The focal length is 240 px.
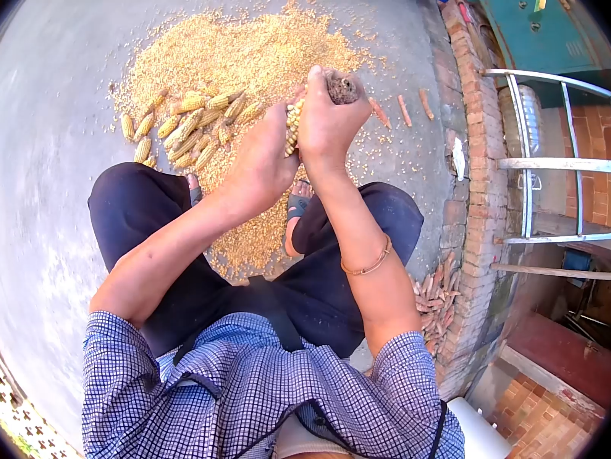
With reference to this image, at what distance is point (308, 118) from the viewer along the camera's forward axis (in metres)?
0.21

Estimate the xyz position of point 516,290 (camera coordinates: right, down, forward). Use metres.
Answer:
(1.339, 0.386, 0.996)

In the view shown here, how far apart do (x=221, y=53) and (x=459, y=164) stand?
3.518 feet

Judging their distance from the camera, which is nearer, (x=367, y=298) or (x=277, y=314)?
(x=367, y=298)

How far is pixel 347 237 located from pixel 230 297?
257mm

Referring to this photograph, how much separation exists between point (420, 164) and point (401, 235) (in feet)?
2.25

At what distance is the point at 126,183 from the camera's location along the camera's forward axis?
218 millimetres

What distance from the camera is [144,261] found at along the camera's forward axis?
0.669 feet

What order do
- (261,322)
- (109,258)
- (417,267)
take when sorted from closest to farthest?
(109,258), (261,322), (417,267)

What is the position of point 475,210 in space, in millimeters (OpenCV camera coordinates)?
(786, -84, 877)

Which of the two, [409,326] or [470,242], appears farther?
[470,242]

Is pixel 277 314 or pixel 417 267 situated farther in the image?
pixel 417 267

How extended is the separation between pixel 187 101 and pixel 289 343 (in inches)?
27.18

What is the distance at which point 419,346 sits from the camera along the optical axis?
24.9 cm

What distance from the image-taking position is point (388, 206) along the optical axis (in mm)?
310

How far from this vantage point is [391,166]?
0.82 m

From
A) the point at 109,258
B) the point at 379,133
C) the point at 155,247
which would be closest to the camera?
the point at 155,247

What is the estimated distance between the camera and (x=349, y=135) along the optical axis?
0.733ft

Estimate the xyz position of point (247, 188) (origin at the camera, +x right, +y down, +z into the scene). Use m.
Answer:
(-0.055, -0.039, 0.217)

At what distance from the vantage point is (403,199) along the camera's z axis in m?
0.32

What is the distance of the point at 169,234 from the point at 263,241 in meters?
0.54

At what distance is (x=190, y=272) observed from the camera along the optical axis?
31.5cm

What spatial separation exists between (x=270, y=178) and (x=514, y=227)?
4.383 ft
